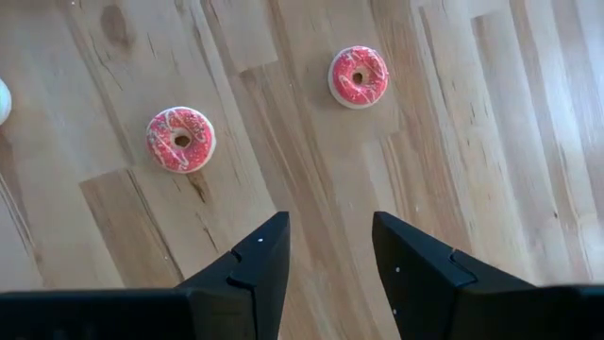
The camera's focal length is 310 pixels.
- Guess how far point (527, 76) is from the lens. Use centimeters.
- 29.1 cm
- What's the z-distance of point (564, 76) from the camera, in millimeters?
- 298 mm
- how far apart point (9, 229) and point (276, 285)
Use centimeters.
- 25.9 cm
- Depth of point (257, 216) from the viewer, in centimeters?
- 25.7 cm
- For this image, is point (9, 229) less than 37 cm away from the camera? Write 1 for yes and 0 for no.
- 1
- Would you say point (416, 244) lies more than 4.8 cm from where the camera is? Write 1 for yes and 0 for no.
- 1
